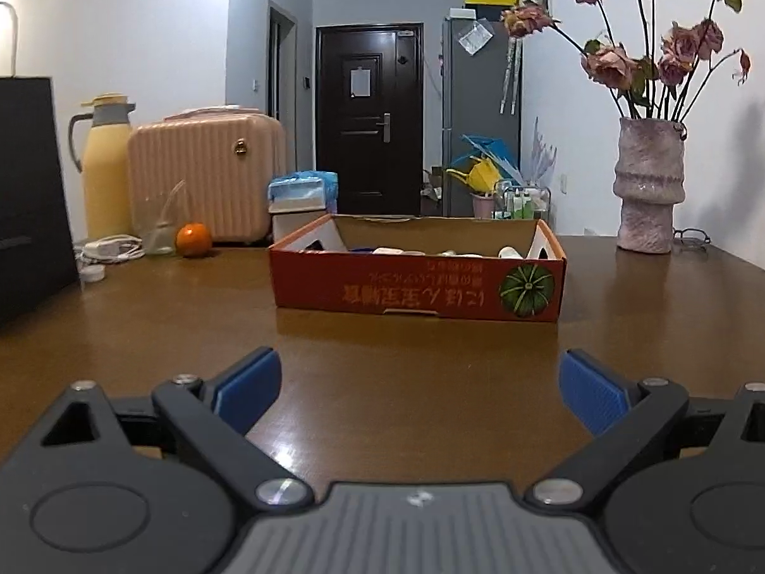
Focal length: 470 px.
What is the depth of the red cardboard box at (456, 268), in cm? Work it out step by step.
True size ≈ 31.7 cm
Edge pixels: (270, 263), (565, 271)
Apparent size = sqrt((565 - 270)^2 + (271 - 263)^2) = 295 px
Distance = focal length * true size / apparent size = 470 * 31.7 / 295 = 50.5 cm
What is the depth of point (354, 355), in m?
0.41
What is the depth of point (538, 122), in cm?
262.3
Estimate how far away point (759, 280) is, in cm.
59.4
